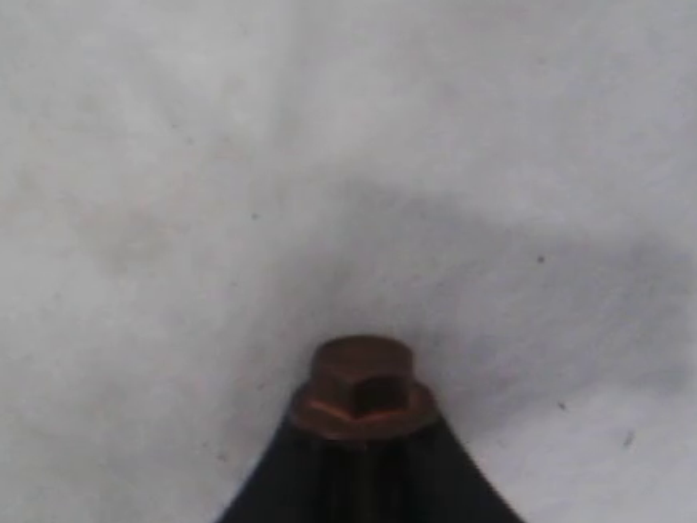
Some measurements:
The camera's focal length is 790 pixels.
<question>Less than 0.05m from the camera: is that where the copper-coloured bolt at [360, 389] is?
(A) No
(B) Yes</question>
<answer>A</answer>
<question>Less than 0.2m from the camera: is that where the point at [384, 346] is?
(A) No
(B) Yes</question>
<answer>B</answer>
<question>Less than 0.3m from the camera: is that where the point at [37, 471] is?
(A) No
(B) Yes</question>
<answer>B</answer>
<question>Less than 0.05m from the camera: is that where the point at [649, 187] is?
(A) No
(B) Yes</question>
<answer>A</answer>
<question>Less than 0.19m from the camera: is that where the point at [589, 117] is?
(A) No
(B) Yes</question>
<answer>B</answer>
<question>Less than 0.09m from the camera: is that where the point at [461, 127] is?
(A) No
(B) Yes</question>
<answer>A</answer>
